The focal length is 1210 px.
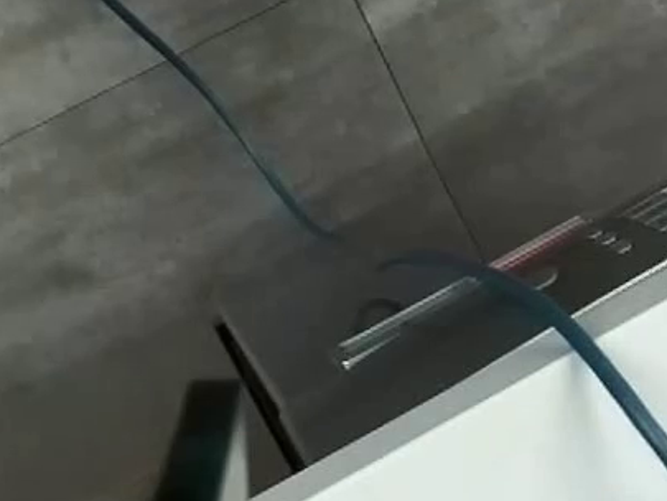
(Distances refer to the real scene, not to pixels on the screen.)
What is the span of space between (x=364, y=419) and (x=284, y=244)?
79.8cm

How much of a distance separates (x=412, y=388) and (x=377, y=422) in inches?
1.18

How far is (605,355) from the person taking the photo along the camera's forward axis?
0.502 metres

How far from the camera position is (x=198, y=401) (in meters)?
0.146

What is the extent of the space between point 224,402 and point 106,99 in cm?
119.5

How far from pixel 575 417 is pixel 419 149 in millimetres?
865

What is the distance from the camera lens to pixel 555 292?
0.587 meters

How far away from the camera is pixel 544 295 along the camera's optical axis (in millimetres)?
536

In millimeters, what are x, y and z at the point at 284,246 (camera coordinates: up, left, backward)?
(4, 55, -1348)

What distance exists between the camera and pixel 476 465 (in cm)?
50.9

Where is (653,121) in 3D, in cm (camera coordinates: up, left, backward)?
(14.8, -36.7, -139.9)

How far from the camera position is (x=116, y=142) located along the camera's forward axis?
1310mm

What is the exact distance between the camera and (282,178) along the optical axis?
133.8cm

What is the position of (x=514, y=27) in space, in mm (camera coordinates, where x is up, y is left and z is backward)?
(248, -202, -1364)

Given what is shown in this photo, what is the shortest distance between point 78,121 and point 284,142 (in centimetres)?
22.2

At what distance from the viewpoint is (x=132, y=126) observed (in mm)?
1312

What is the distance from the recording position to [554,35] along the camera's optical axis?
1.373 metres
